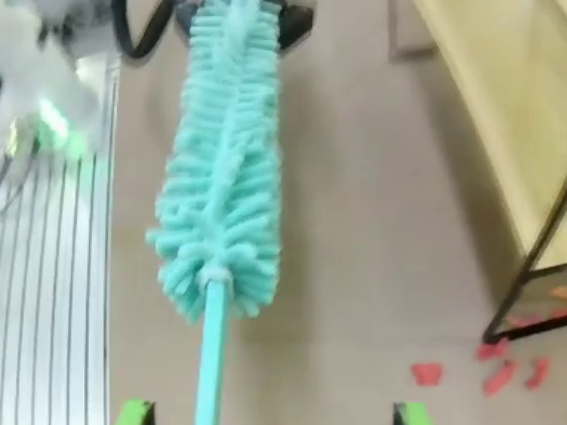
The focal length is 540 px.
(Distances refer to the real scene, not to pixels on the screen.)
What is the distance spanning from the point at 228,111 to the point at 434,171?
0.320 m

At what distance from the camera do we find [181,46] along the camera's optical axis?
31.09 inches

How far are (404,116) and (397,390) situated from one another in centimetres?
33.6

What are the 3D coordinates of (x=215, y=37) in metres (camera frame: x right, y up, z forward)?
(-0.053, 0.143, 0.419)

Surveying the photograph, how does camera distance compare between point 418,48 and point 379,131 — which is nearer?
point 379,131

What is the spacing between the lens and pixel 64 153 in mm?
899

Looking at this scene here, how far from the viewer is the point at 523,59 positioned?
0.463 metres

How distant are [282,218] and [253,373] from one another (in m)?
0.180

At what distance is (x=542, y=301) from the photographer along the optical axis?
1.662 feet

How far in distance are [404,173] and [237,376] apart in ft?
0.970

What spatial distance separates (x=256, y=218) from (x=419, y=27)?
536 millimetres

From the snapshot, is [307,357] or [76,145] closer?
[307,357]

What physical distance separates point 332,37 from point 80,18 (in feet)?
6.650

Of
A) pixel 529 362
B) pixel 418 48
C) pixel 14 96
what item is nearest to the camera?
pixel 529 362

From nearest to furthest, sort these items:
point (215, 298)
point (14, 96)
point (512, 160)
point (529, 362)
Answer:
point (215, 298) → point (512, 160) → point (529, 362) → point (14, 96)

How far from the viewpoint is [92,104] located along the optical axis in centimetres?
94.5

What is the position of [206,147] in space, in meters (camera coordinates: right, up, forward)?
(-0.051, 0.044, 0.352)

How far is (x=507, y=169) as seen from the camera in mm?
406

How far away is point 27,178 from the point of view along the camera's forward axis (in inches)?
35.30

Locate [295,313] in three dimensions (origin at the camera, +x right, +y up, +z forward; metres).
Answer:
(0.013, -0.104, 0.546)

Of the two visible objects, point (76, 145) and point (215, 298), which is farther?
point (76, 145)

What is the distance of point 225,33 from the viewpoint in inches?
16.48

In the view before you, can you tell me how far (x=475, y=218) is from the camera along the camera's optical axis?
0.567 metres
